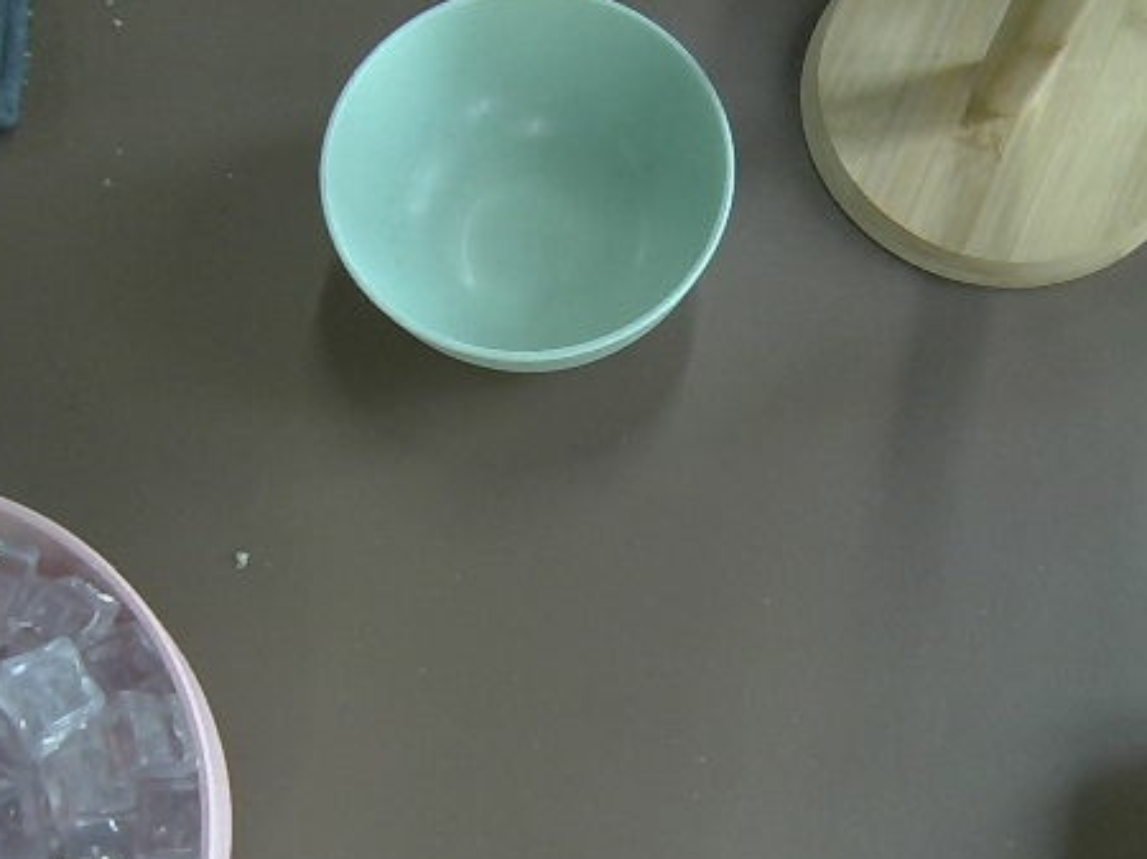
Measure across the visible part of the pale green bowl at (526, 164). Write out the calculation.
Actual size ≈ 13.2 cm
Edges: (370, 56), (684, 291)
Size in pixels = √((684 − 370)² + (291 − 56)²) = 392 px
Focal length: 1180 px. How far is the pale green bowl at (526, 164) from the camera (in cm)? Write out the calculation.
Distance from the camera = focal length × actual size / size in pixels = 1180 × 13.2 / 392 = 39.7 cm
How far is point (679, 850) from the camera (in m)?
0.39
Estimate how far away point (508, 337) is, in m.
0.41
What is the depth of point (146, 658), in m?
0.32
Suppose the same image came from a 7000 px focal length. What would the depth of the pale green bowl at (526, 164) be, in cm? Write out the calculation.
Distance from the camera = focal length × actual size / size in pixels = 7000 × 13.2 / 392 = 235.7 cm
